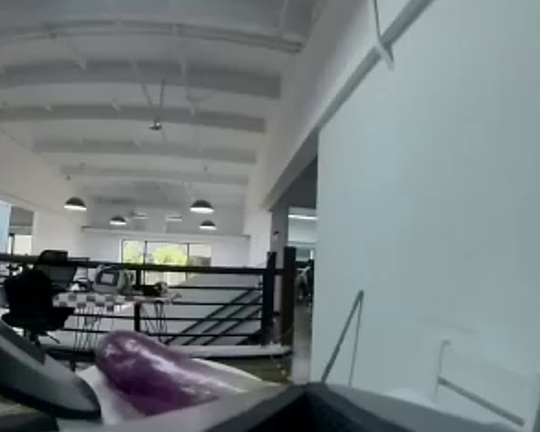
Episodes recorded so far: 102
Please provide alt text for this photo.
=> A shiny purple eggplant lies near a gripper in a bright white room with an arched ceiling, hanging lamps and a dark railing.
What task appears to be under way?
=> Picking up or placing an eggplant
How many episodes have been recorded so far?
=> So far, 102 episodes have been recorded.
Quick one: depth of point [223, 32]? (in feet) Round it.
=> 9 feet
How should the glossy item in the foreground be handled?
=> It should be grasped gently around its middle, as its smooth surface may be slippery.
